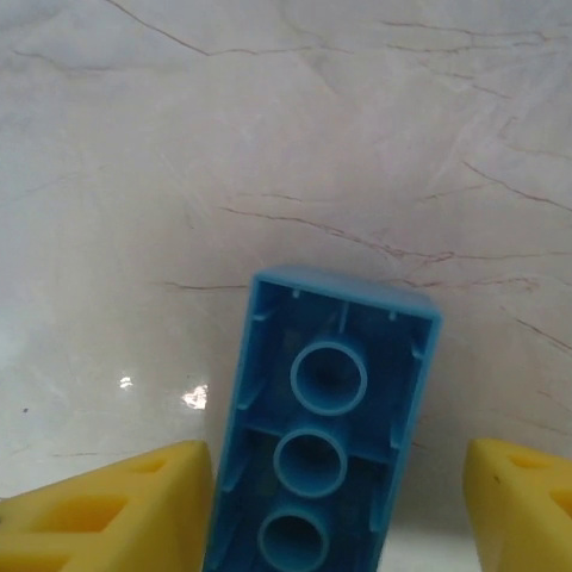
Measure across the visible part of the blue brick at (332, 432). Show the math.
Actual span ~ 3.2 cm
Endpoints: (230, 414), (409, 447)
Span in the image = sqrt((409 - 230)**2 + (447 - 414)**2) = 182 px
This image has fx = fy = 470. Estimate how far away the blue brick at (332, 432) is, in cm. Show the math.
Distance = focal length * actual span / span in the image = 470 * 3.2 / 182 = 8.3 cm
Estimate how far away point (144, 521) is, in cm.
6.4
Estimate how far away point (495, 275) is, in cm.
9.5
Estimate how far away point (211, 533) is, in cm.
8.8
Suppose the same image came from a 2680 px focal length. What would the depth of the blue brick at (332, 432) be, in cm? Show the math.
Distance = focal length * actual span / span in the image = 2680 * 3.2 / 182 = 47.1 cm
